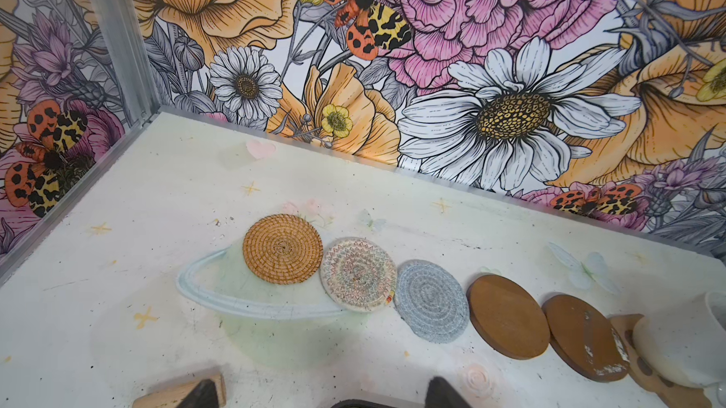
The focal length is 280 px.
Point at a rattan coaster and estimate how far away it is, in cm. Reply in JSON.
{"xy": [282, 248], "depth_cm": 38.1}
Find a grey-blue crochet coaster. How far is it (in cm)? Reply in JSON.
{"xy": [430, 295], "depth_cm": 37.9}
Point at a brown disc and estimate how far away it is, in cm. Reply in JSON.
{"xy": [508, 318], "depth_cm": 37.4}
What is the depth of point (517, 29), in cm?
38.2
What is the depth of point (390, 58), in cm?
43.2
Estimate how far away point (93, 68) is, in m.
0.430
